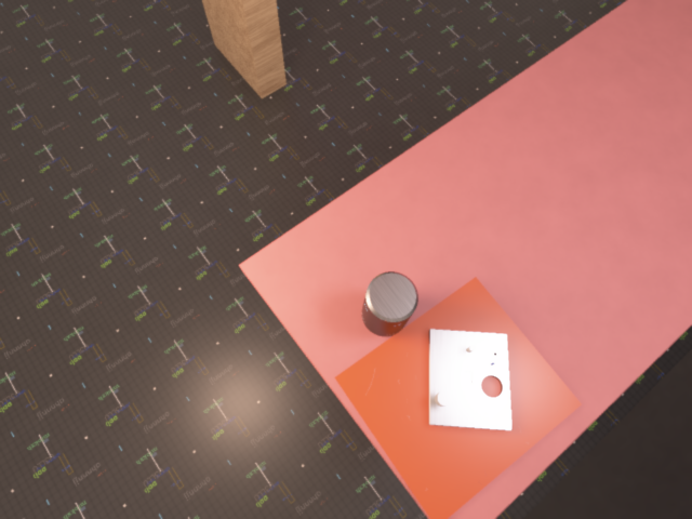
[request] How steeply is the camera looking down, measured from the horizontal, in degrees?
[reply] About 69°
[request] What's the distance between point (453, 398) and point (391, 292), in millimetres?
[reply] About 196 mm
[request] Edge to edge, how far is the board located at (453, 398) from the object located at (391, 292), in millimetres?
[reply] About 38 mm
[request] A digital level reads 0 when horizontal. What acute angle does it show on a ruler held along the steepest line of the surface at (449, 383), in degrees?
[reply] About 0°
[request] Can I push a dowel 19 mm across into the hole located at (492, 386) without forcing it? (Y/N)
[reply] Y
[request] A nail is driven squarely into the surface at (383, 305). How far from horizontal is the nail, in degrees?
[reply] About 90°
